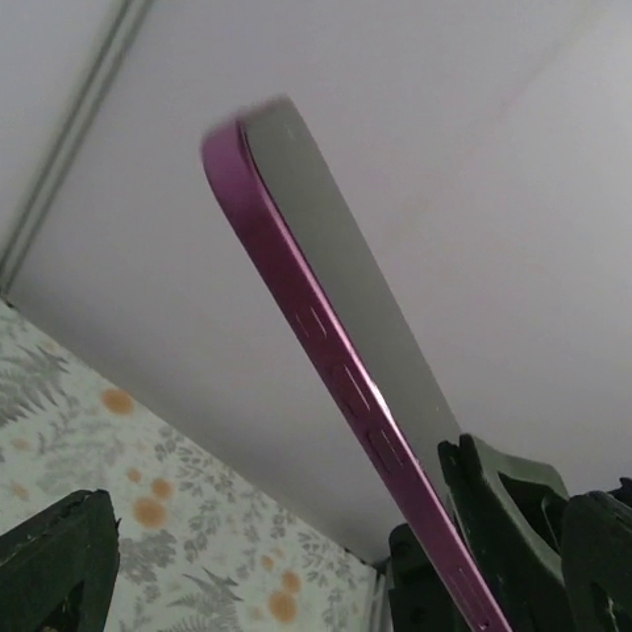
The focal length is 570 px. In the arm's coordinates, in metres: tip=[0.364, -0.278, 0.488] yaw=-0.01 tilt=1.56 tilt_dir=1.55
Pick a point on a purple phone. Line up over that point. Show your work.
Purple phone: pixel (275, 190)
Going straight down, the gripper lands: below the image
Error right in the image ≈ -0.037 m
Error up in the image ≈ 0.026 m
Image right, in the arm's axes = (cos(yaw), sin(yaw)) = (cos(-0.01), sin(-0.01)) = (1.000, -0.010)
Image up, in the arm's axes = (-sin(yaw), cos(yaw)) = (0.010, 1.000)
Move = error right · image right + error up · image up = -0.037 · (1.000, -0.010) + 0.026 · (0.010, 1.000) = (-0.037, 0.026) m
Target = tip + move = (0.364, -0.278) + (-0.037, 0.026) = (0.327, -0.252) m
Distance to move = √((-0.037)² + 0.026²) = 0.045 m
Already lined up (within 0.02 m)? 0.045 ≥ 0.02, so no
